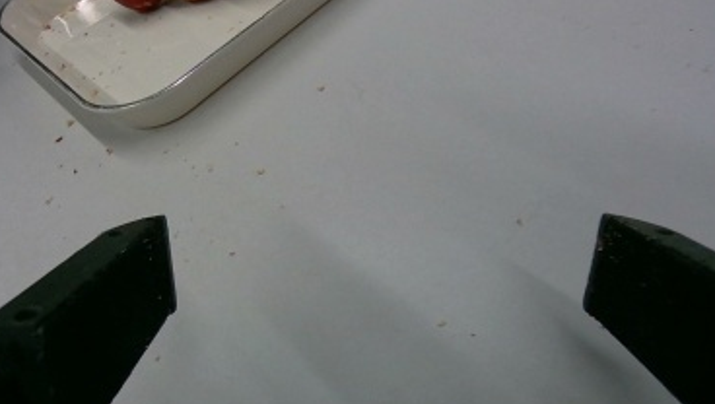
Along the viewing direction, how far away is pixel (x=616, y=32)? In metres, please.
Depth: 0.163 m.

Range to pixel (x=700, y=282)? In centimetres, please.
Around 6.5 cm.

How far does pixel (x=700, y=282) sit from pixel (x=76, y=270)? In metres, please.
That's roughly 0.096 m.

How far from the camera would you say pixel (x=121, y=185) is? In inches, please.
The depth is 6.2 in.

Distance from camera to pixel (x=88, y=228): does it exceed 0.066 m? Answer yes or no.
Yes

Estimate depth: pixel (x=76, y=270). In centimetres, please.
6.6 cm from the camera.

